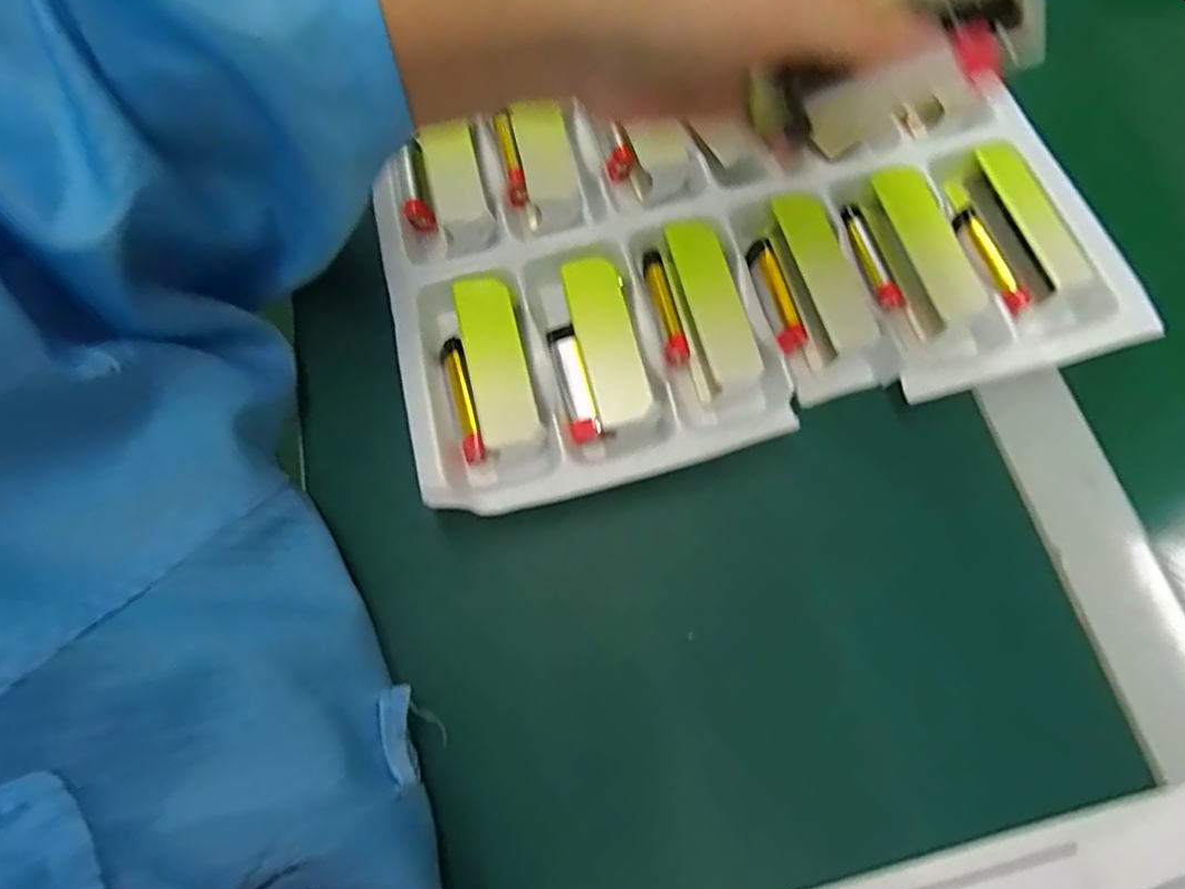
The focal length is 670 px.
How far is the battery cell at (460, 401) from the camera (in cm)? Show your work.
Endpoints: (447, 340), (477, 464)
True size: about 5.6 cm
Apparent size = sqrt((477 - 447)^2 + (464 - 340)^2) = 128 px
Distance from the camera = focal length * true size / apparent size = 670 * 5.6 / 128 = 29.3 cm
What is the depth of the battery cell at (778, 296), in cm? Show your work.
Endpoints: (756, 241), (798, 353)
True size: about 5.4 cm
Apparent size = sqrt((798 - 756)^2 + (353 - 241)^2) = 120 px
Distance from the camera = focal length * true size / apparent size = 670 * 5.4 / 120 = 30.2 cm
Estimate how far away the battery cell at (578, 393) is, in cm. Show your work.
Endpoints: (559, 329), (589, 444)
True size: about 5.2 cm
Apparent size = sqrt((589 - 559)^2 + (444 - 329)^2) = 119 px
Distance from the camera = focal length * true size / apparent size = 670 * 5.2 / 119 = 29.3 cm
